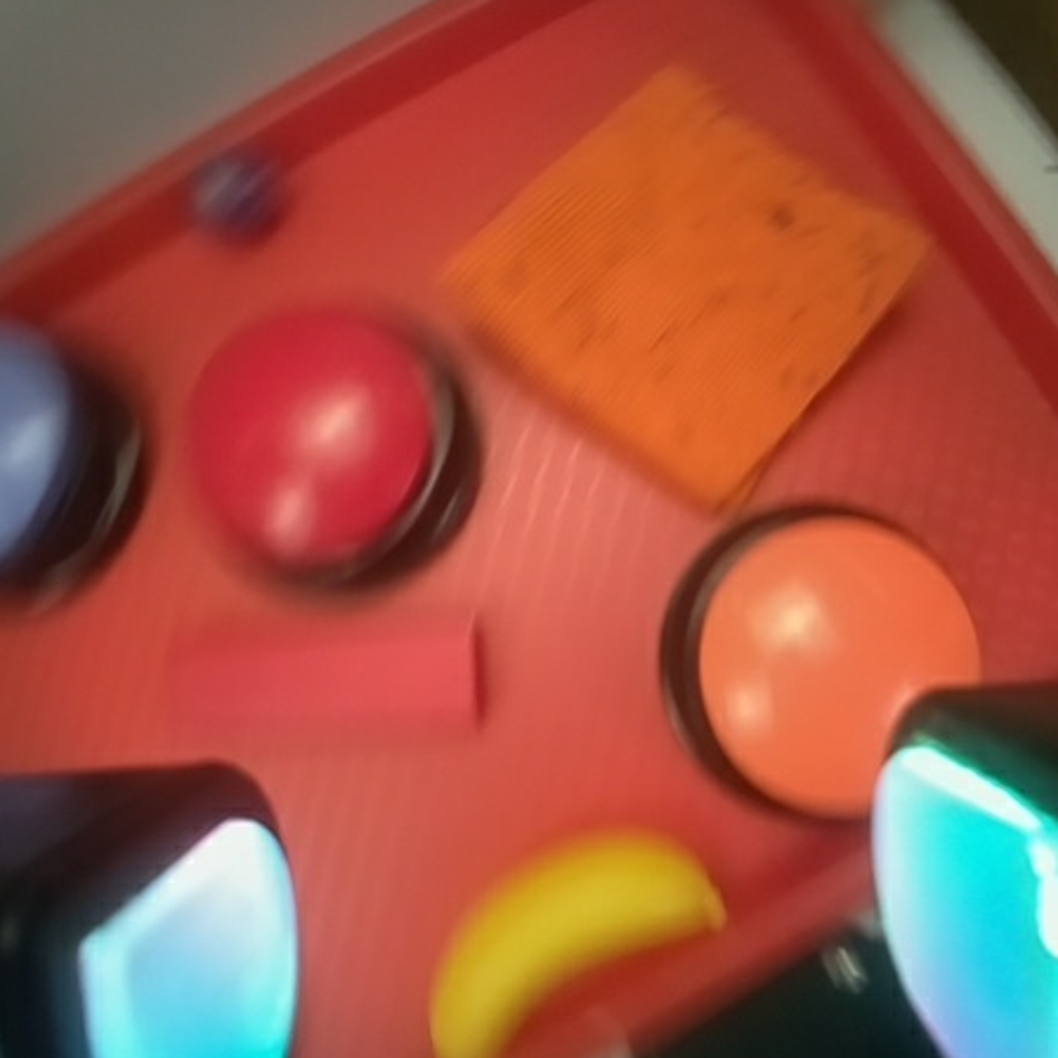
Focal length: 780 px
Of the orange cloth at (683,282) and the red button at (310,419), the narrower object in reality is the red button.
In the image, the red button at (310,419) is, relative to the orange cloth at (683,282), on the left.
If the robot picked up the red tray at (983,423), it would carry it to the red button at (310,419) by moving it to the left in the frame.
In image terms, the vertical direction the red button at (310,419) must move to reach the orange button at (834,619) is down.
The vertical direction in the picture that takes the red tray at (983,423) to the orange button at (834,619) is down.
Left/right direction to push the orange button at (834,619) to the red button at (310,419): left.
the on-screen vertical direction for getting the orange cloth at (683,282) to the orange button at (834,619) is down
